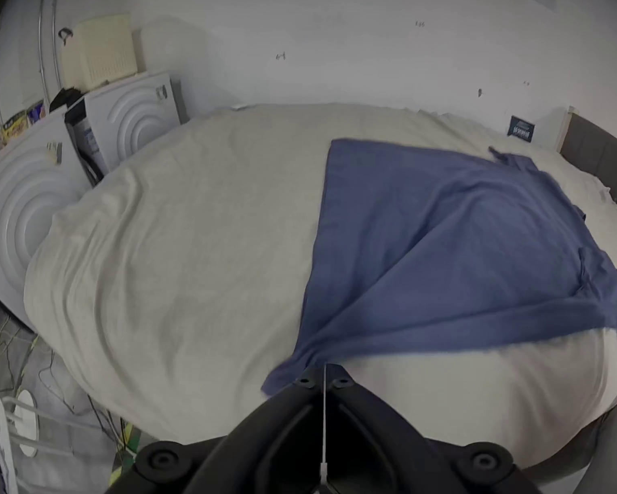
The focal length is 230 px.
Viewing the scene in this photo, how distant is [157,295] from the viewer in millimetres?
222

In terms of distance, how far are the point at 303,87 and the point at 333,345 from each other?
1.188m

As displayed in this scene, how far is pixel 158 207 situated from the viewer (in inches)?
13.66

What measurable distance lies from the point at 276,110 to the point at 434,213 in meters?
0.786

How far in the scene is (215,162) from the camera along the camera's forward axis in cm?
44.9

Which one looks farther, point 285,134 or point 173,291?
point 285,134

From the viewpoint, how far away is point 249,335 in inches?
7.40

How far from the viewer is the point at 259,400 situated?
0.496ft

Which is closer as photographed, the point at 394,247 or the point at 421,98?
the point at 394,247

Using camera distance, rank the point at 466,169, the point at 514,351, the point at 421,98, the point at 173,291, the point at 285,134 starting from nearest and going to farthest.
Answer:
the point at 514,351
the point at 173,291
the point at 466,169
the point at 285,134
the point at 421,98

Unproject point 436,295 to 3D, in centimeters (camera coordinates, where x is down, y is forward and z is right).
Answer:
(4.6, 19.7, 12.4)

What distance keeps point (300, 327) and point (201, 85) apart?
4.700 ft

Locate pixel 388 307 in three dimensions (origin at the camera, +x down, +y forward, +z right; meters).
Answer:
(0.053, 0.192, 0.071)

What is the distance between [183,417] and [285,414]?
0.499ft

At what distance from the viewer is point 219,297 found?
0.712 feet

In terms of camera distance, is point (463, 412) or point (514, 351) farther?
point (514, 351)

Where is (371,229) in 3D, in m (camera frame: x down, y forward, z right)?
(-0.021, 0.265, 0.075)

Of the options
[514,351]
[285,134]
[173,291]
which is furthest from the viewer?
[285,134]

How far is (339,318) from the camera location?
0.610ft

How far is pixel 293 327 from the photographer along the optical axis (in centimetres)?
19.2

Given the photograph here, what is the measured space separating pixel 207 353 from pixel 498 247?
0.355 meters

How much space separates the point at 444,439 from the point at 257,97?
138.1cm

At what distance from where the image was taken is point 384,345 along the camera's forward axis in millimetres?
172
